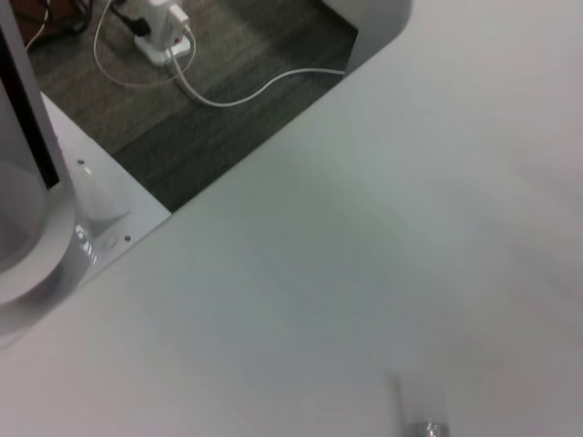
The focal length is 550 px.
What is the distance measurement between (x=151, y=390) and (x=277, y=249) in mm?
71

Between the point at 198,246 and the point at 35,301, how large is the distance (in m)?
0.531

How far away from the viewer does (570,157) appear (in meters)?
0.273

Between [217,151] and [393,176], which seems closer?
[393,176]

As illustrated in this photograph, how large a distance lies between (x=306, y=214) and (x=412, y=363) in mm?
73

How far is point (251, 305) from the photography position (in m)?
0.212

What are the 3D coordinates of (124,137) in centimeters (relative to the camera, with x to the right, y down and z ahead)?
(-35.3, -16.8, 112.9)

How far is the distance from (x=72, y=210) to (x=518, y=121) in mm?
520

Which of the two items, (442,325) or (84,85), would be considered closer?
(442,325)

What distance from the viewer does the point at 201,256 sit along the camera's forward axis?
0.716 feet

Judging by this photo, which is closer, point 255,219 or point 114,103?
point 255,219

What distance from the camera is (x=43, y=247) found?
635 millimetres

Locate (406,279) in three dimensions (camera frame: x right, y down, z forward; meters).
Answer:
(0.045, 0.025, 0.228)

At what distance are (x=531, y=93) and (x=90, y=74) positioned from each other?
42.62 inches

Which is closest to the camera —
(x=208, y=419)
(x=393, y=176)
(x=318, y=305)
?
(x=208, y=419)

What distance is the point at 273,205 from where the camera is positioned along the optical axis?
0.767 ft

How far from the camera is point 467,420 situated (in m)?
0.206

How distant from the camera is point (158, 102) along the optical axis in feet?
3.868

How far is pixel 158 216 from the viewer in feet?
2.593

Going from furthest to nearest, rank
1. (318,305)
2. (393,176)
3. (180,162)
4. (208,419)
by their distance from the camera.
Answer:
(180,162) → (393,176) → (318,305) → (208,419)

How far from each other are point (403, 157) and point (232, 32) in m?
1.142

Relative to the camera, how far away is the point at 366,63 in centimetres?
28.0

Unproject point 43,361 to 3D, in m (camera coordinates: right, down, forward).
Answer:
(-0.088, 0.049, 0.192)
